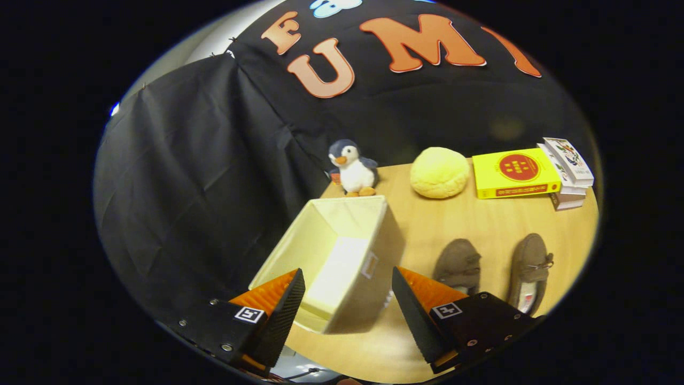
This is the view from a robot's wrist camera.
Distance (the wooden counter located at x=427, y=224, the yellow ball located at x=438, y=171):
15.5 cm
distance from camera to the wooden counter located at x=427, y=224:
41.0 cm
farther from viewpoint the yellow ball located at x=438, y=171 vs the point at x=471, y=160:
the point at x=471, y=160
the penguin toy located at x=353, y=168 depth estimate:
56.5 cm
